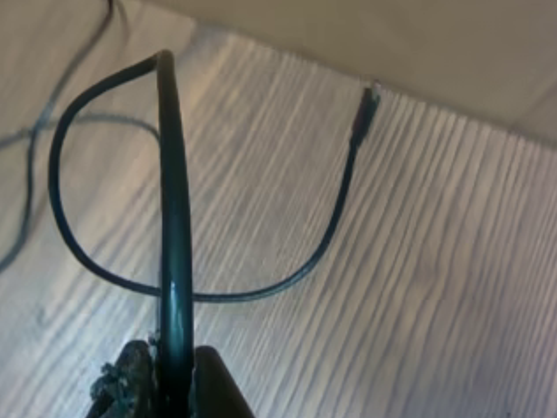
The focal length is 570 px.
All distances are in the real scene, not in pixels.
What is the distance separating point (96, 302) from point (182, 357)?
1.059ft

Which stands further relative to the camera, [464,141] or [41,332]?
[464,141]

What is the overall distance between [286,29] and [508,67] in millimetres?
147

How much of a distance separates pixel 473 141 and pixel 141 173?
237 millimetres

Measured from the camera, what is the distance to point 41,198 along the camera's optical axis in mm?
401

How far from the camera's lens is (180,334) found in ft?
0.295

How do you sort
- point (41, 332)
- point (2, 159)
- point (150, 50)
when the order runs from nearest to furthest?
point (41, 332) < point (2, 159) < point (150, 50)

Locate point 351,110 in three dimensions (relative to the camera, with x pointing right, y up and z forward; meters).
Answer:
(0.052, 0.073, 0.429)

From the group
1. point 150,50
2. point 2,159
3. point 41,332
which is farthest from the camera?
point 150,50

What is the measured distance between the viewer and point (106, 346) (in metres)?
0.380

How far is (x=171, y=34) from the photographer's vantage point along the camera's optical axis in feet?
1.441

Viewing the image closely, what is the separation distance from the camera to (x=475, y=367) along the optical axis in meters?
0.390

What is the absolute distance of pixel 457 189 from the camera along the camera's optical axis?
1.372ft

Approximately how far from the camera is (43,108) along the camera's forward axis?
419 millimetres

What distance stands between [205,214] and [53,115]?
143 mm

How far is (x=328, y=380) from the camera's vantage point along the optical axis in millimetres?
383

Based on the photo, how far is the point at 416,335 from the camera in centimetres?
39.3

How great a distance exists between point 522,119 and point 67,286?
1.081 ft

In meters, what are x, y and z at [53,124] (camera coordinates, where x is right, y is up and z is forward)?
(-0.172, 0.064, 0.416)

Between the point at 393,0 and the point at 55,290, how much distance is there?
289 mm

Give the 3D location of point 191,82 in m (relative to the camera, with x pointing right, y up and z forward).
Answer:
(-0.067, 0.097, 0.430)

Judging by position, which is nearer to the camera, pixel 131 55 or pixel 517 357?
pixel 517 357

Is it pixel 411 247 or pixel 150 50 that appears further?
pixel 150 50
